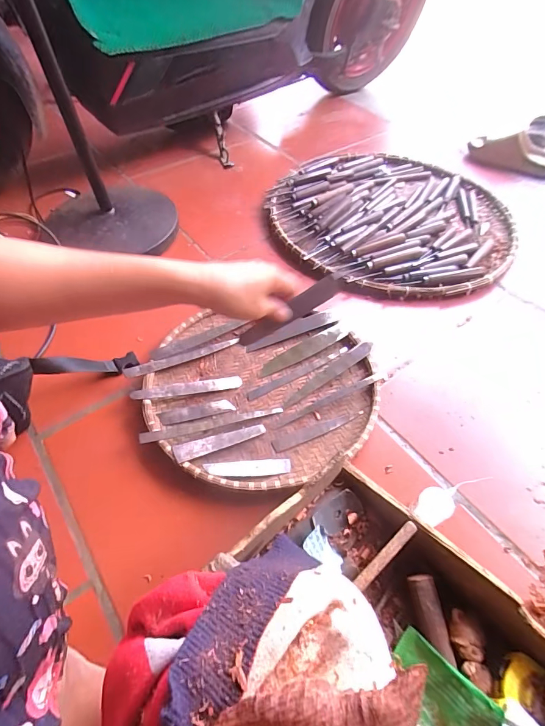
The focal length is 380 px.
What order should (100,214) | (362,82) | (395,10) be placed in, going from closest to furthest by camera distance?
(100,214) → (395,10) → (362,82)

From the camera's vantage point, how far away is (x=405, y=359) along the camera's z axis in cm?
61.7

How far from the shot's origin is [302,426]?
545 millimetres

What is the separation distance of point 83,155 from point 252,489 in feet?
2.17

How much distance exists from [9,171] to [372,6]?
985mm

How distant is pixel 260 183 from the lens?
92.7 centimetres

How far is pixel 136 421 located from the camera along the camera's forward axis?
54.0 cm

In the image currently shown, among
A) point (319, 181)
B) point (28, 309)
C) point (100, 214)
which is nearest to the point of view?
point (28, 309)

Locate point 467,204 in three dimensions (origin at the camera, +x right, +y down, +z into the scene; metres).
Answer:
(0.435, -0.352, 0.848)

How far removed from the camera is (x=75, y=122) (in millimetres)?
640

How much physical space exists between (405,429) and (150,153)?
40.59 inches

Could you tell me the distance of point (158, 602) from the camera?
0.988 feet

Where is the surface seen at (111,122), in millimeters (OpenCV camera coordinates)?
(-375, -561, 885)

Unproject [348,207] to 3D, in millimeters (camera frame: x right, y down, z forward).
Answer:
(160, -328, 805)

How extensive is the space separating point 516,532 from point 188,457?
0.41 meters

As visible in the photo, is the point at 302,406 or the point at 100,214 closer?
the point at 302,406

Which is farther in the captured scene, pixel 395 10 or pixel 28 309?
pixel 395 10

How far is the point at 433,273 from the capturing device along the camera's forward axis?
70.4 cm

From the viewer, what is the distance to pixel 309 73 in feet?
3.44

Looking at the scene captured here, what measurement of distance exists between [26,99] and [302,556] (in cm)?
92.9

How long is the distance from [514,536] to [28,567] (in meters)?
0.51

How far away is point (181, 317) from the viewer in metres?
0.63

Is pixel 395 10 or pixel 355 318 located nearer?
pixel 355 318
